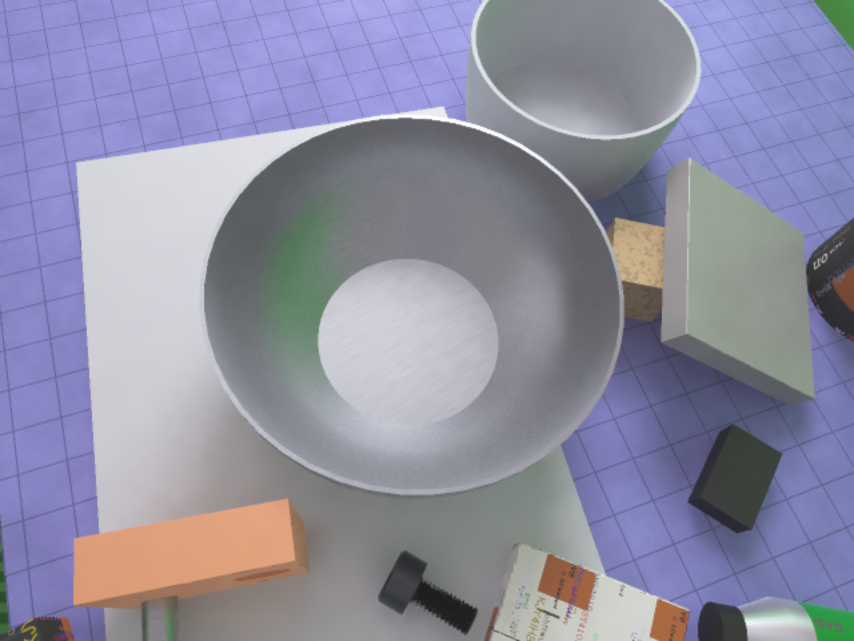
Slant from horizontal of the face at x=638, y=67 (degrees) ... 83
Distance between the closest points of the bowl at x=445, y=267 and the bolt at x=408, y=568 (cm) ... 4
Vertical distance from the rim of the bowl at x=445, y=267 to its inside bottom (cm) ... 8
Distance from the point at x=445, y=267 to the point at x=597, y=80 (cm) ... 23
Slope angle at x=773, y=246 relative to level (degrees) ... 26
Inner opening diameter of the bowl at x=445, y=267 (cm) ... 23
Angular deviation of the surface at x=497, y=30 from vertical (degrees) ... 4
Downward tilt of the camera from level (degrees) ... 65
